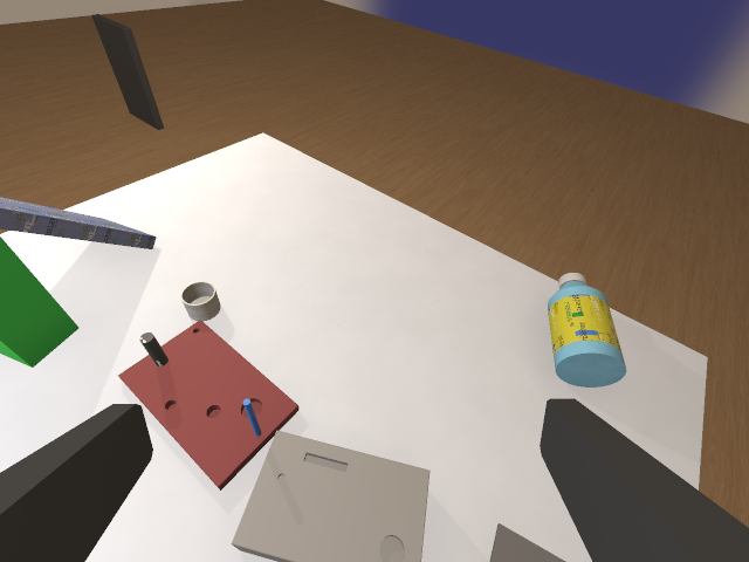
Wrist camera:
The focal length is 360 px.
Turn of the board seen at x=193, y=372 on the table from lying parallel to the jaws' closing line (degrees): 38
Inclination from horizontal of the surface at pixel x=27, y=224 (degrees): 90
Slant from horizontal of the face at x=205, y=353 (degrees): 0
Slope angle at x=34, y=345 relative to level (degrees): 90
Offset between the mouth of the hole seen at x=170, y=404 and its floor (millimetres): 8
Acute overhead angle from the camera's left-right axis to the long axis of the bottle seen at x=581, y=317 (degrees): 76
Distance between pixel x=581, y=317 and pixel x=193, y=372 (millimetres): 390
